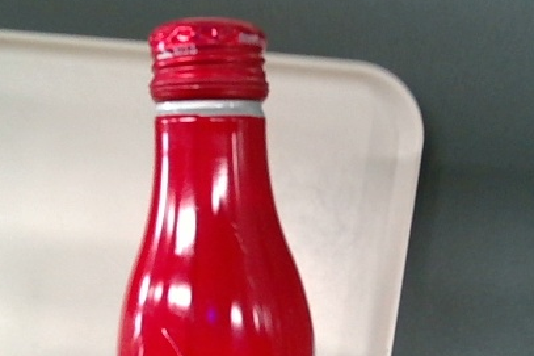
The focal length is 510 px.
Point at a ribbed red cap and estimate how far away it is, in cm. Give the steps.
Pixel: (206, 51)
Opposite edges: (153, 61), (264, 59)
Size in the image = sqrt((264 - 153)^2 + (61 - 59)^2) = 111 px
True size ≈ 2.2 cm
Distance = focal length * true size / size in the image = 510 * 2.2 / 111 = 10.1 cm
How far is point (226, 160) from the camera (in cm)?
9.7
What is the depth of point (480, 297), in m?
0.25
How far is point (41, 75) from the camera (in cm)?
27.4
